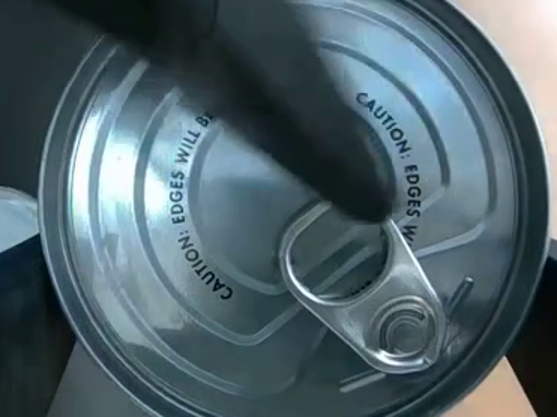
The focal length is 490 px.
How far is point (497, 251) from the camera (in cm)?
8.6
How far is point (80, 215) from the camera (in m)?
0.09
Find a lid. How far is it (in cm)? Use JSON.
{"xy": [173, 209], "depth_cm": 9.0}
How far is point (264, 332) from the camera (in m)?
0.09
